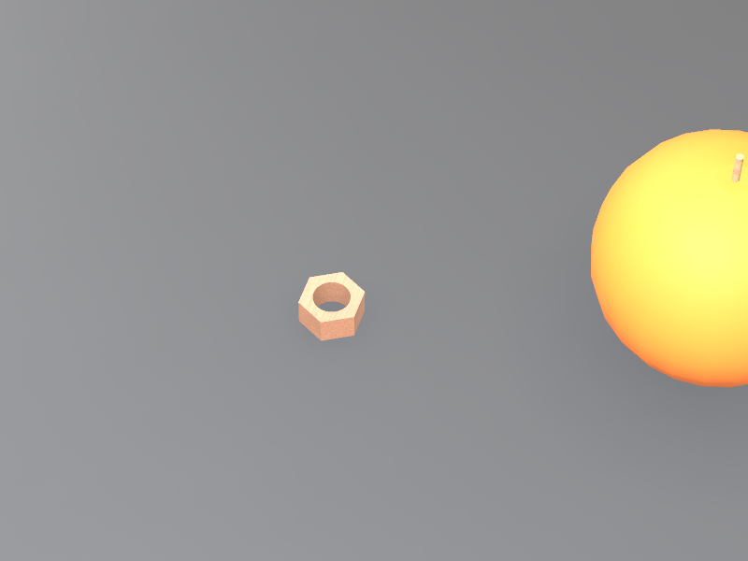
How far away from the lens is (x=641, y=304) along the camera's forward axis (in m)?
0.727

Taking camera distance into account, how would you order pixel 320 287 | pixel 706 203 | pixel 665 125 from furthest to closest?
pixel 665 125, pixel 320 287, pixel 706 203

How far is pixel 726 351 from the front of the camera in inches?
28.49

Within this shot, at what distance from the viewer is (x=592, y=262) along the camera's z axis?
751 millimetres

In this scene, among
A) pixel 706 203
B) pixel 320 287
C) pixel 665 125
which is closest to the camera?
pixel 706 203

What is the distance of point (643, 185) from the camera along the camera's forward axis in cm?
73.2

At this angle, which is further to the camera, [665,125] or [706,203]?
[665,125]

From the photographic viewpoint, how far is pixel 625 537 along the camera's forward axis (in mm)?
732

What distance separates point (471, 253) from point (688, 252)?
0.107 m

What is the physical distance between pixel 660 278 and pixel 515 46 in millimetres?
171

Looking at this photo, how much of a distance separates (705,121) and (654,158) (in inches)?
4.24

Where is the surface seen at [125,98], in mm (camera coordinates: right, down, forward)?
(-89, -65, 847)

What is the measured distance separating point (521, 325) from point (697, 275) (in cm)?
8.6

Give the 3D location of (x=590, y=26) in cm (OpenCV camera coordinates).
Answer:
(7.9, -9.3, 87.1)

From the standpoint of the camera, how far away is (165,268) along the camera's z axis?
79.8 centimetres

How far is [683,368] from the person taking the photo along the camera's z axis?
736mm

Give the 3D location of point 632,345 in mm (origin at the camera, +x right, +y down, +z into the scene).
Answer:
(81, 20, 745)

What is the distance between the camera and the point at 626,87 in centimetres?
85.2

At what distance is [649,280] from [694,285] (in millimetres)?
15

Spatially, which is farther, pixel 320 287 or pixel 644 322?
pixel 320 287

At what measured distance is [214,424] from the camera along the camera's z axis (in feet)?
2.487
